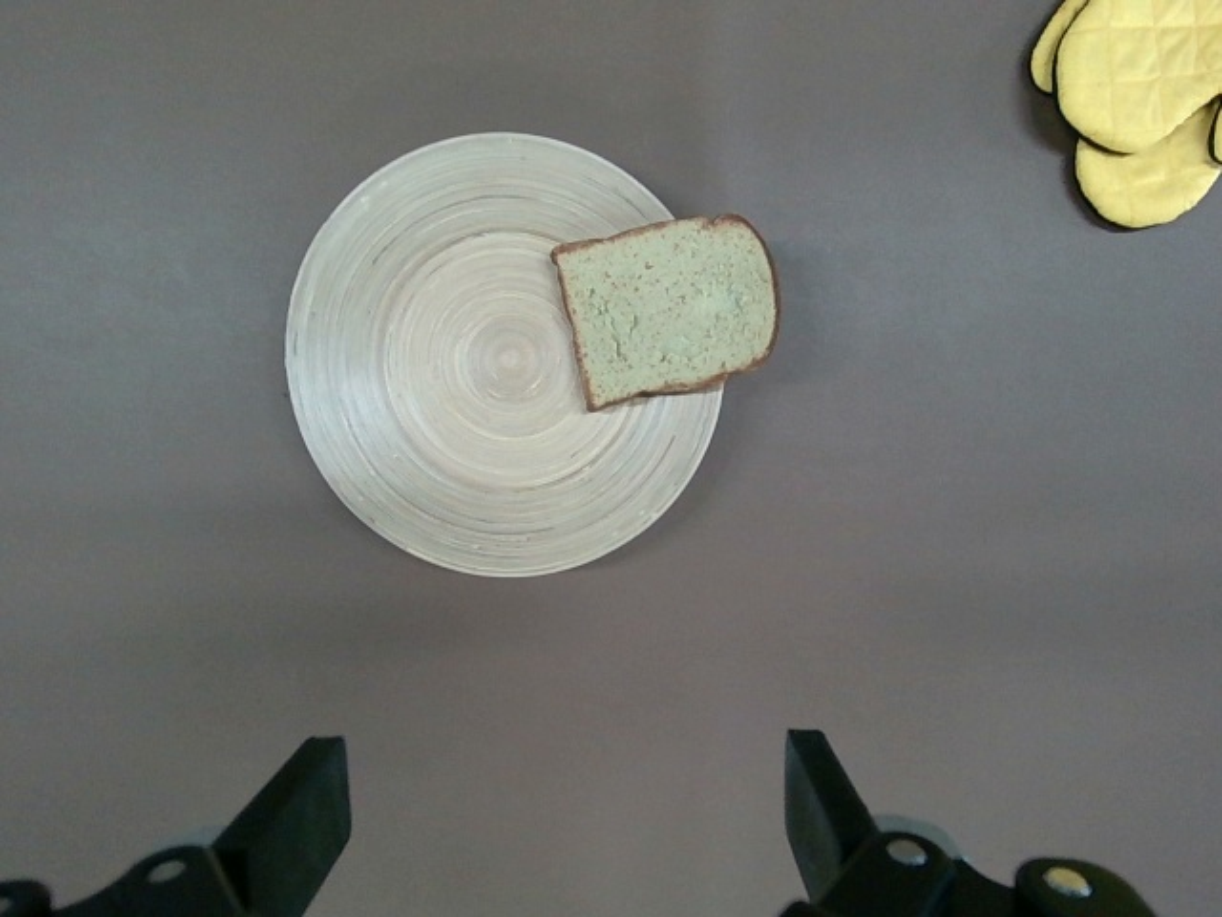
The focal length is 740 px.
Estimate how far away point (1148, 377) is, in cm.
54.1
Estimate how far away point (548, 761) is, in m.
0.579
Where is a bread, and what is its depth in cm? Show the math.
Position in the image: (669, 308)
Edge pixels: (574, 330), (775, 285)
Span in pixels = √((775 − 574)² + (330 − 285)²) = 206 px
True span ≈ 13.8 cm
Depth = focal length × true span / span in pixels = 740 × 13.8 / 206 = 49.6 cm
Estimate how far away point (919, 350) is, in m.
0.540
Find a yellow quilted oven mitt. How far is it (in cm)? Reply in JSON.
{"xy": [1135, 98], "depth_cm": 48.9}
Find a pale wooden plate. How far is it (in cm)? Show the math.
Position in the image: (438, 381)
Edge pixels: (431, 146), (559, 570)
Span in pixels = √((559 − 431)² + (570 − 146)²) = 443 px
True span ≈ 30.1 cm
Depth = focal length × true span / span in pixels = 740 × 30.1 / 443 = 50.3 cm
